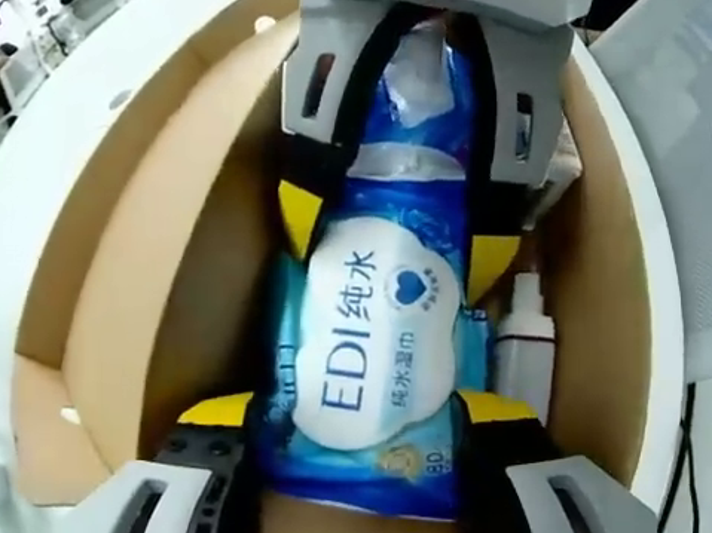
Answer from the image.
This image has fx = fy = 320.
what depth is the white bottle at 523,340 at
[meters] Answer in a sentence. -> The image puts the white bottle at 523,340 at a depth of 0.128 metres.
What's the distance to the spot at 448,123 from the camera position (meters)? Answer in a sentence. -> Relative to the camera, the spot at 448,123 sits at a depth of 0.139 metres.
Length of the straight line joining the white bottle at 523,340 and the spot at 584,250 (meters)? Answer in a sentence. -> The actual distance between the white bottle at 523,340 and the spot at 584,250 is close to 0.052 metres.
